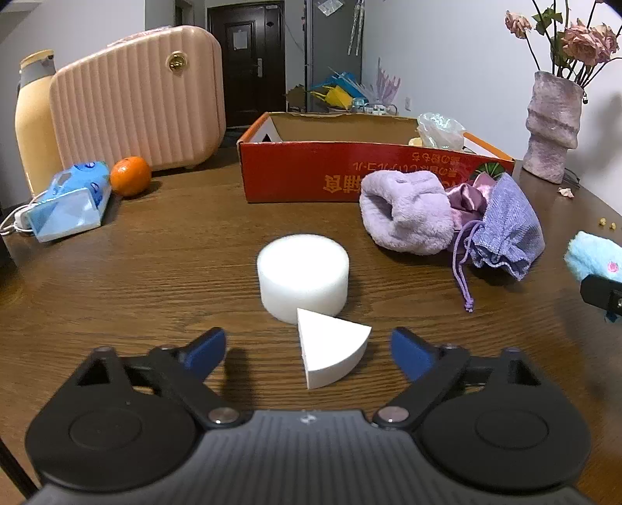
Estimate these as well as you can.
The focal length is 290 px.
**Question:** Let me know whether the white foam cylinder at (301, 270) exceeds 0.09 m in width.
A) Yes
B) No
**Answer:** B

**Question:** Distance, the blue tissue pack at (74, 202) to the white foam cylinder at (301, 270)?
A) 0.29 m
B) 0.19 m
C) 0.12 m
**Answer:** A

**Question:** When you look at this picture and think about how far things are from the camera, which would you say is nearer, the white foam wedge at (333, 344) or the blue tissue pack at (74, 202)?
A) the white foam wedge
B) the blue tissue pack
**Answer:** A

